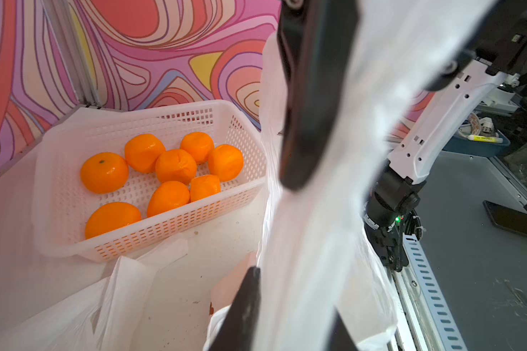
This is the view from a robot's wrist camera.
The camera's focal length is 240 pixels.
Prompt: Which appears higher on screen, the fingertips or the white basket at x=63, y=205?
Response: The white basket at x=63, y=205.

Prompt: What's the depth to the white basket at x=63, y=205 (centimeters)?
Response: 35.8 centimetres.

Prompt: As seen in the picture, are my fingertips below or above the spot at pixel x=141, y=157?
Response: Below.

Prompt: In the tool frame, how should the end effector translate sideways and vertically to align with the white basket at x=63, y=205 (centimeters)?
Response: 32.5 centimetres left / 14.8 centimetres down.

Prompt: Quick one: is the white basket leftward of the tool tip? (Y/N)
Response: Y.

